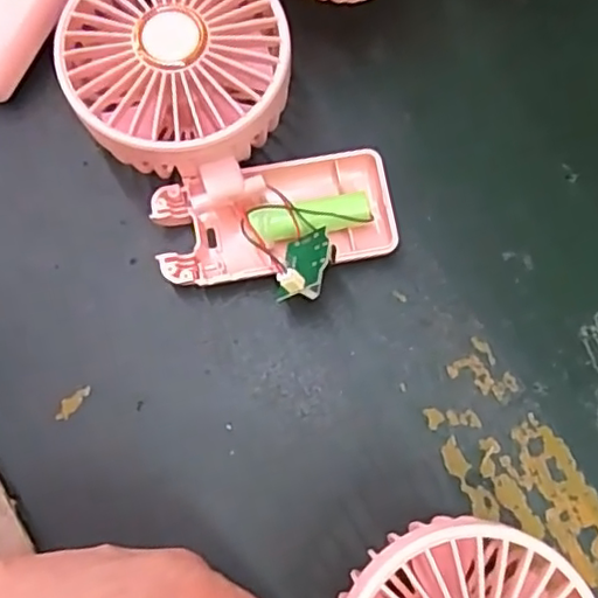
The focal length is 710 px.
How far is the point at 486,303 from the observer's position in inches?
11.33

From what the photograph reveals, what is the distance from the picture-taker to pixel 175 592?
0.22 m

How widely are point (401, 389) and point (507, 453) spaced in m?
0.05

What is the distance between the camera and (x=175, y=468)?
0.904 ft

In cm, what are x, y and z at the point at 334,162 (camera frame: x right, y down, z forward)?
(1.5, -5.6, 29.0)

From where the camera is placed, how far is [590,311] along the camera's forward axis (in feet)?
0.94

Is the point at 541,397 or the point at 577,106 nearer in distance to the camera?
the point at 541,397

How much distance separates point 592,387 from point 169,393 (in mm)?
170

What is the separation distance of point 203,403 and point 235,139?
0.339ft

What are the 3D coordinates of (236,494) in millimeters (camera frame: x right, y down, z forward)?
(-24, 76, 273)

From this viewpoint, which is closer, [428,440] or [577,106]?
[428,440]

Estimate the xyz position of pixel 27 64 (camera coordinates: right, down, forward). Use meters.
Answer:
(-0.113, -0.097, 0.301)

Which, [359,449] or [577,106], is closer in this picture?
[359,449]

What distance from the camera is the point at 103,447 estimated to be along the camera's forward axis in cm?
27.8

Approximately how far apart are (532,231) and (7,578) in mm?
231

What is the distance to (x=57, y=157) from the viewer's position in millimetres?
307

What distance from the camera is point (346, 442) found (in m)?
0.28

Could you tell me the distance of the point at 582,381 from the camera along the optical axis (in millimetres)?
279

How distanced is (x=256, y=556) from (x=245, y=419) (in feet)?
0.17

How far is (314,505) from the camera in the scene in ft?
0.89
